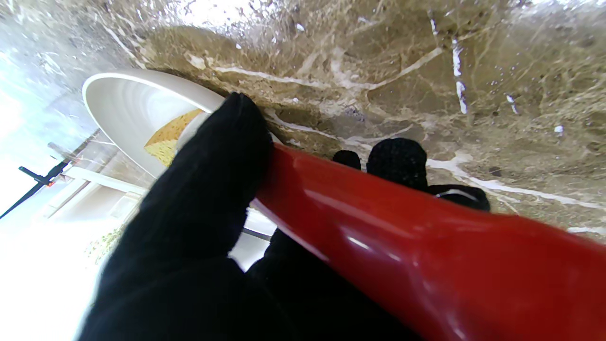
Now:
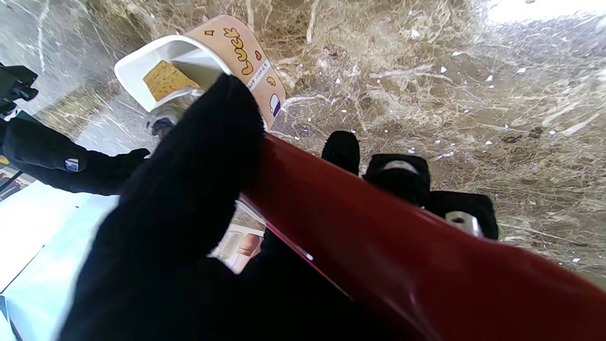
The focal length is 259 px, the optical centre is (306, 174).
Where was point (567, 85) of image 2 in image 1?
out of view
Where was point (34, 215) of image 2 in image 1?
out of view
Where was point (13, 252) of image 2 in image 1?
out of view
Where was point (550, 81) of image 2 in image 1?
out of view
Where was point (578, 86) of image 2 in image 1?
out of view
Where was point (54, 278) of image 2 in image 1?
out of view
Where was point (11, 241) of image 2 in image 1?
out of view
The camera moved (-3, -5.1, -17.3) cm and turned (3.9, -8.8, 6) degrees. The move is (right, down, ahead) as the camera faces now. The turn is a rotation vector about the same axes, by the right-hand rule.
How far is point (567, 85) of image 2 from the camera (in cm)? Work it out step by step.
Match in image 1: out of view, so can't triangulate
Estimated depth ~ 16.1 cm
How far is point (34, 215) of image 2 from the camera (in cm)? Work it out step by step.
Match in image 1: out of view, so can't triangulate
Estimated depth ~ 246.3 cm
